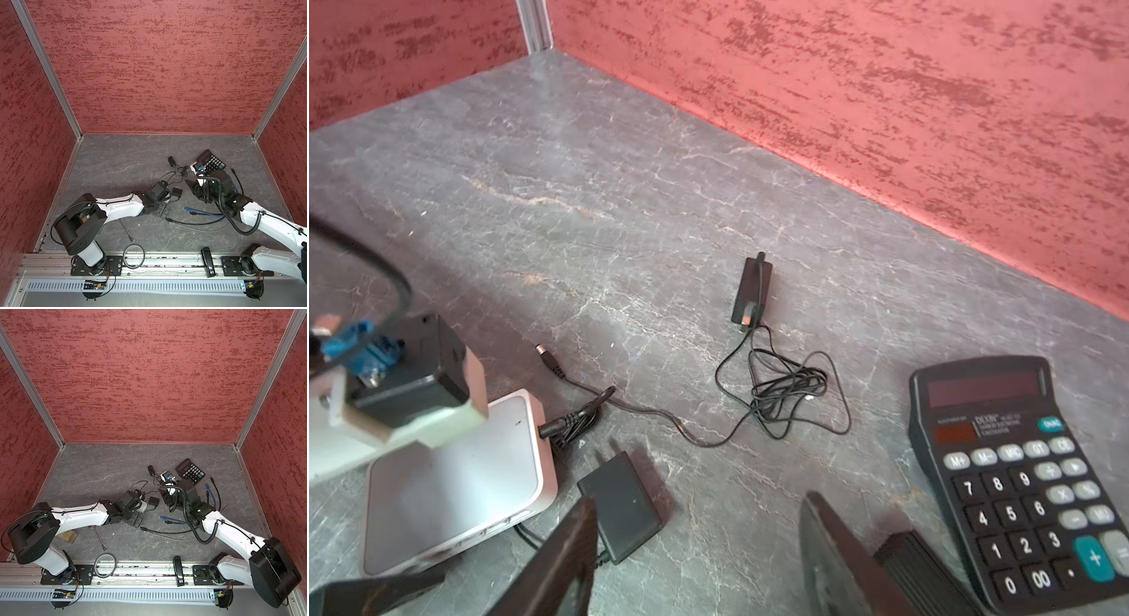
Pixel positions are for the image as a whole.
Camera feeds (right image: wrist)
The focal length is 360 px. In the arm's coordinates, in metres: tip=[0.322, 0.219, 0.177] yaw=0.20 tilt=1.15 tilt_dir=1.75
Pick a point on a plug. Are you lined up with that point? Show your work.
Plug: pixel (555, 430)
Where the gripper would land if it went straight down: (675, 579)
Error right in the picture ≈ -0.084 m
Error up in the picture ≈ 0.076 m
Picture right, in the arm's axes = (cos(yaw), sin(yaw)) = (cos(0.20), sin(0.20)) = (0.980, 0.199)
Picture up, in the arm's axes = (-sin(yaw), cos(yaw)) = (-0.199, 0.980)
Move = error right × picture right + error up × picture up = -0.084 × (0.980, 0.199) + 0.076 × (-0.199, 0.980) = (-0.097, 0.058) m
New position = tip + move = (0.322, 0.219) + (-0.097, 0.058) = (0.225, 0.277) m
Distance to move = √((-0.097)² + 0.058²) = 0.113 m
Lined up (within 0.02 m)? 0.113 ≥ 0.02, so no
